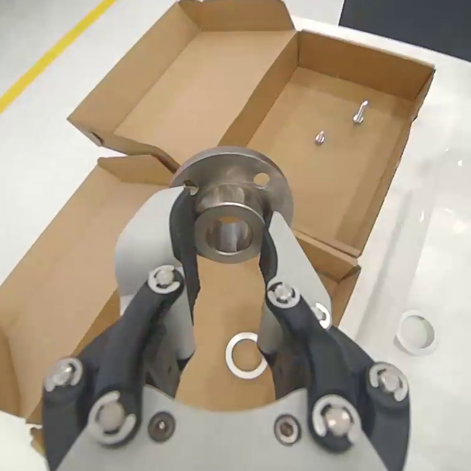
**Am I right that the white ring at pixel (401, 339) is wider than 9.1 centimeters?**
No

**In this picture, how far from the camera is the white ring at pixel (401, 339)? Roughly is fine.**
Roughly 34 centimeters

